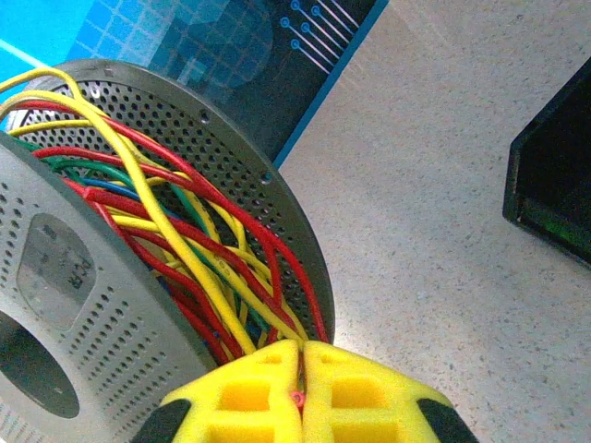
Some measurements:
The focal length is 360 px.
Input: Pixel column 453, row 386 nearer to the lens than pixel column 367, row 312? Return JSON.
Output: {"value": true}
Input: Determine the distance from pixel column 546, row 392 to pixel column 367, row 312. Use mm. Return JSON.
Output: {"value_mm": 178}
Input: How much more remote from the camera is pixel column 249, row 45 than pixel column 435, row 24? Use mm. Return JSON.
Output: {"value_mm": 159}
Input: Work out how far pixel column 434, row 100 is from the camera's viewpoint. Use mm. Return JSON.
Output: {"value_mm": 457}
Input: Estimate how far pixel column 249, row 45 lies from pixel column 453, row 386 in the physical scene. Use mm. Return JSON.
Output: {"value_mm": 654}
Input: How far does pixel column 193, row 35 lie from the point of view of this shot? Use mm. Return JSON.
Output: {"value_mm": 646}
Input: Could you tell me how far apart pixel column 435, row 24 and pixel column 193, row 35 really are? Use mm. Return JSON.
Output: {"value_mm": 411}
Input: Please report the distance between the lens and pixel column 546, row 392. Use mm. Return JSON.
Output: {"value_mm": 242}
